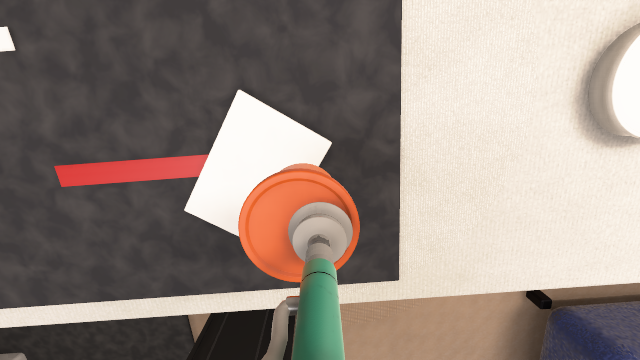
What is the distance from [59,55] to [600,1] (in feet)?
2.552

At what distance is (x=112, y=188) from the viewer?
0.411 m

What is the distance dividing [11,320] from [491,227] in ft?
3.032

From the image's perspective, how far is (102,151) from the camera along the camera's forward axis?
395 millimetres

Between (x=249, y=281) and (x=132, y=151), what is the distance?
0.294 m

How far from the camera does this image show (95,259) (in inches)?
17.49

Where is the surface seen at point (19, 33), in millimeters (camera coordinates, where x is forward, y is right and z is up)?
(350, -423, 206)

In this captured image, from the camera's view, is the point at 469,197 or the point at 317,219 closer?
the point at 317,219

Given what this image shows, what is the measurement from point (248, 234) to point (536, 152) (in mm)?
478

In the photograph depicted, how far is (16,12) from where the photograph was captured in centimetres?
34.4

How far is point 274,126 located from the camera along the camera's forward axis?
379 mm

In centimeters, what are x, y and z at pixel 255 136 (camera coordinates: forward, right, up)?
(38.2, -9.9, 6.7)

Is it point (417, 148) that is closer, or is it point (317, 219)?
point (317, 219)

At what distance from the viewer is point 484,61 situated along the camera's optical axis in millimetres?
373

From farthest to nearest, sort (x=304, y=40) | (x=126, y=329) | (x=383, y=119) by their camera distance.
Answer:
(x=126, y=329), (x=383, y=119), (x=304, y=40)

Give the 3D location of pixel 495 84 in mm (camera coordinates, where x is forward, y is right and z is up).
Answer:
(382, 269, 146)

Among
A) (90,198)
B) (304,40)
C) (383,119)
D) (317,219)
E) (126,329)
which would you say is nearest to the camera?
(317,219)

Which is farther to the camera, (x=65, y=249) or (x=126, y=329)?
(x=126, y=329)

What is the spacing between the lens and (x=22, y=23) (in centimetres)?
34.7

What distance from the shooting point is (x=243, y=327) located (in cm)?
72.3

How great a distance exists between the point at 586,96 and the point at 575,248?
0.271m

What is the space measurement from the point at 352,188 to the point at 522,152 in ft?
0.936

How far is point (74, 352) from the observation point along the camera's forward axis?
138.6 centimetres
